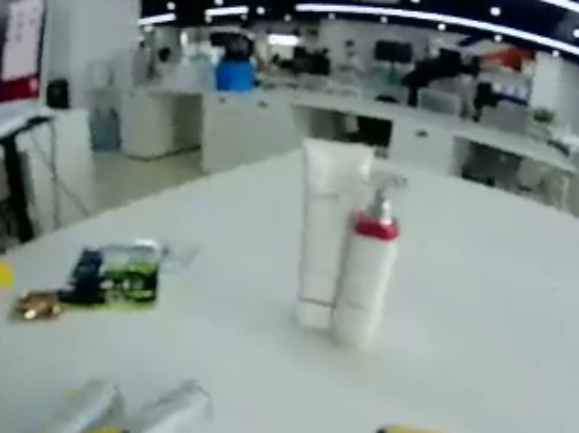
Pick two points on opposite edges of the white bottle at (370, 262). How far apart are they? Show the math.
Real size ≈ 4.1 cm
Opposite edges: (345, 258), (391, 266)
Apparent size = √((391 - 345)² + (266 - 258)²) = 47 px
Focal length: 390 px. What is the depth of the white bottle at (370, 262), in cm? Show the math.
Depth = focal length · real size / apparent size = 390 · 4.1 / 47 = 34.0 cm
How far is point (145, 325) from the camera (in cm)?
38.7
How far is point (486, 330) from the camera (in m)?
0.389
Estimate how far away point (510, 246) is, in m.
0.602
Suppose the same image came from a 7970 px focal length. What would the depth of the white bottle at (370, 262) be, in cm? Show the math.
Depth = focal length · real size / apparent size = 7970 · 4.1 / 47 = 695.3 cm
